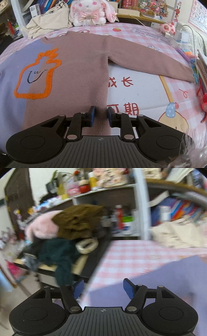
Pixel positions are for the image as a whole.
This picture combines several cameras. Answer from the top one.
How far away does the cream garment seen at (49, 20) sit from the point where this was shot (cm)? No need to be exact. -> Approximately 37cm
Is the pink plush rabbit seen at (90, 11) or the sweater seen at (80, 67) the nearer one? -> The sweater
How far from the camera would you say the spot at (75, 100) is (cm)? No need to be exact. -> Approximately 16cm
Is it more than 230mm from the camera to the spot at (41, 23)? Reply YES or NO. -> YES
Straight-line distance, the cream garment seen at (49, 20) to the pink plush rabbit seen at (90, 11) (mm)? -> Approximately 233mm
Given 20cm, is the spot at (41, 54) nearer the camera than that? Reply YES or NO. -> NO
